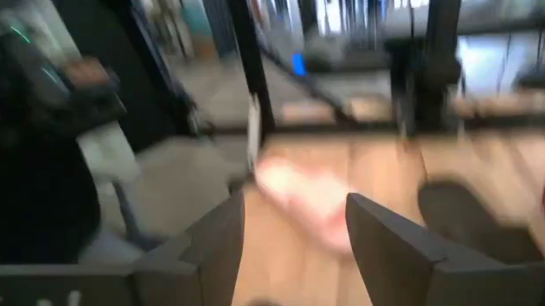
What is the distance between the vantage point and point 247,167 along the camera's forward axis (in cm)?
62.3

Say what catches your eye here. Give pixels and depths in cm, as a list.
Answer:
- pink slide (301, 195): 44.2 cm

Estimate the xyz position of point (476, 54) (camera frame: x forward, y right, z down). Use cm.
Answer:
(73.1, 52.7, -25.4)

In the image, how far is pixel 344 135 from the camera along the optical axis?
2.150 feet

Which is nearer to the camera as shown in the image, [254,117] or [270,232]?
[270,232]

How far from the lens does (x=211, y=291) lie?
0.07 meters

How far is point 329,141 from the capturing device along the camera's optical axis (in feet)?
2.12

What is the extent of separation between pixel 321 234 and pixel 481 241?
20.9 cm

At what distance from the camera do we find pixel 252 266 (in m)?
0.41

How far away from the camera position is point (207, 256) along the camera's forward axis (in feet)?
0.20

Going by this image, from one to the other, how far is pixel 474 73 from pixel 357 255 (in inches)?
32.13

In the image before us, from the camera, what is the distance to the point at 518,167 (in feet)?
1.55

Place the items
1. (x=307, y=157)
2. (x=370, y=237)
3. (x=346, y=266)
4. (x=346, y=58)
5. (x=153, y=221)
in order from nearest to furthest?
(x=370, y=237), (x=346, y=266), (x=307, y=157), (x=346, y=58), (x=153, y=221)

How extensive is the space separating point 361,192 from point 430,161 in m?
0.15

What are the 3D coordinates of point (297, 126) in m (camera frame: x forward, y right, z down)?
(0.698, 0.062, -0.064)

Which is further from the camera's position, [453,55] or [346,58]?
[346,58]

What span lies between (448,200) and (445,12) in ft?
1.02

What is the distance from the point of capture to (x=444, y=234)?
39.1 cm
